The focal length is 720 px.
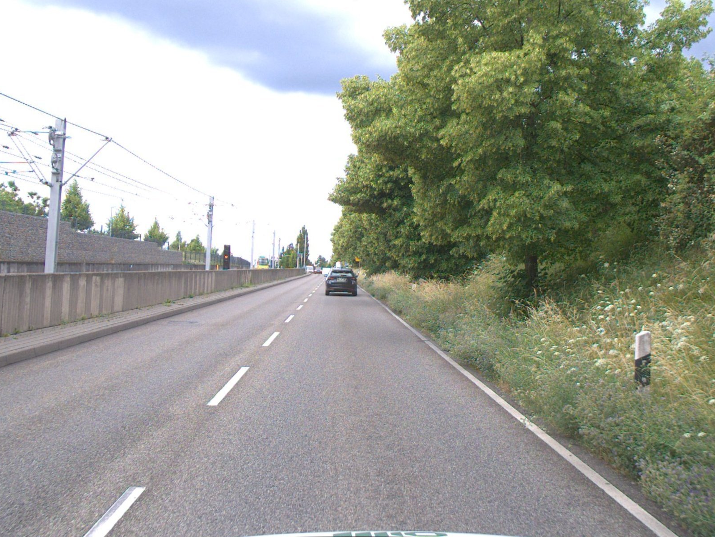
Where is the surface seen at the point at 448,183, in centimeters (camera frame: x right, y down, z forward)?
(203, -181, 1615)

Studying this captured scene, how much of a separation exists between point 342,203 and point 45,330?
1809 cm

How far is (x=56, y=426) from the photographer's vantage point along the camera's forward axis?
22.7ft

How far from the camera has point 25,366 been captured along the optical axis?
10.6 meters

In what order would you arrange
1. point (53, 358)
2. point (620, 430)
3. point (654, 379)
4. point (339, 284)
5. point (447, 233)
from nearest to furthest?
point (620, 430), point (654, 379), point (53, 358), point (447, 233), point (339, 284)

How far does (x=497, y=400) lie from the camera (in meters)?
8.81

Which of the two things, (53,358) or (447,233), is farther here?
(447,233)

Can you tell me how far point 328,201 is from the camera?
3025 cm

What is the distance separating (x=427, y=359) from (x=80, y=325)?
768cm

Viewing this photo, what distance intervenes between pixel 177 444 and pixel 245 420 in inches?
43.7

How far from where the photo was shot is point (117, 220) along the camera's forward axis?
78570 mm

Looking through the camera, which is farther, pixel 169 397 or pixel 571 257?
pixel 571 257

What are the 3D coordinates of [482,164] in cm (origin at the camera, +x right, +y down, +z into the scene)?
(248, -195, 1432)

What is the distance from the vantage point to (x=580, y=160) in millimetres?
16277

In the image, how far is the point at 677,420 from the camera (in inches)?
217

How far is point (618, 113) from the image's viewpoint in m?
15.3

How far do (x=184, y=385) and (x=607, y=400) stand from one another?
5488mm

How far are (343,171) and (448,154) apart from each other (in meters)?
14.4

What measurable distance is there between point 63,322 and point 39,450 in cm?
983

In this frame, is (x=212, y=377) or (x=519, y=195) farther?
(x=519, y=195)

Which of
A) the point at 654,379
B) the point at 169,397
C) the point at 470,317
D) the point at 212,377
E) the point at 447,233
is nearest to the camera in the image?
the point at 654,379

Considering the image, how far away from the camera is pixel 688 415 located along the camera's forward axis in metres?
5.52

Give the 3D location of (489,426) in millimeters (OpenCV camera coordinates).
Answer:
(1324, 1512, 7265)
